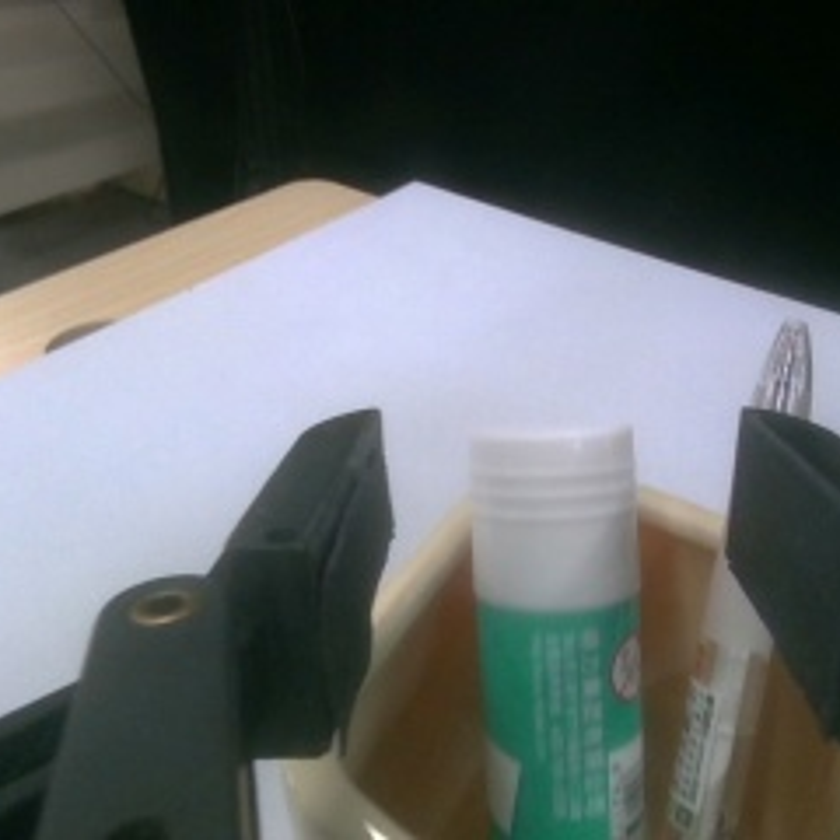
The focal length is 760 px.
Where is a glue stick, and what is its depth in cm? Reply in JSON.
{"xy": [554, 568], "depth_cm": 10.8}
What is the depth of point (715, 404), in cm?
35.5
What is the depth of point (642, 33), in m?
0.74
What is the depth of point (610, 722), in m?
0.11
